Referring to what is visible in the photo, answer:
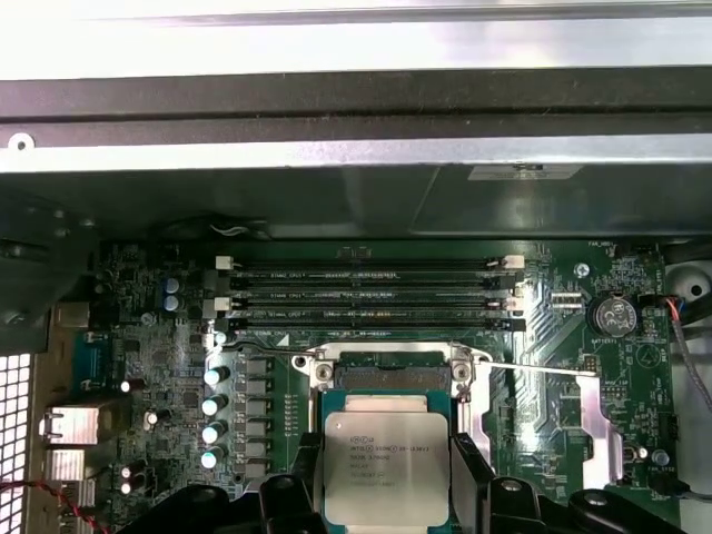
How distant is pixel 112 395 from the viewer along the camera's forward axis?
222 millimetres

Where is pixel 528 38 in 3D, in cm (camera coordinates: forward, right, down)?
(25.6, 10.2, -13.7)

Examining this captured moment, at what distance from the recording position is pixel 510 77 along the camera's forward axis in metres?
0.08

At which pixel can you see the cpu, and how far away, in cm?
[387, 467], 15.1 cm

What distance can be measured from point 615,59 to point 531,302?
0.15m

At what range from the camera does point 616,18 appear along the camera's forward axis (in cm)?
25.4

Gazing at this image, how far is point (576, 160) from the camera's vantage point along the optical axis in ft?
0.27

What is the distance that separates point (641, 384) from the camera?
22.3cm

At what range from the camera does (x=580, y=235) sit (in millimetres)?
226

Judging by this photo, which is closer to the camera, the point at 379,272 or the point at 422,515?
the point at 422,515

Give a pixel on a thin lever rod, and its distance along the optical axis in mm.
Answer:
(535,368), 223 mm

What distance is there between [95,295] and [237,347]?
0.260ft

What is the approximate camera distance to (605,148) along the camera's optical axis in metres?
0.08

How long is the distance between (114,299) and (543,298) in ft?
0.74

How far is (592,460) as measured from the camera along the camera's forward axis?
0.568 feet

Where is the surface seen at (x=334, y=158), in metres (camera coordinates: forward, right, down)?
(0.084, -0.004, -0.022)

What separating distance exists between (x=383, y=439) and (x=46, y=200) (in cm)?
14.6

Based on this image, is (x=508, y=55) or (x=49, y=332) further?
(x=508, y=55)

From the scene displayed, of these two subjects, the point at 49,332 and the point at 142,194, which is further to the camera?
the point at 49,332
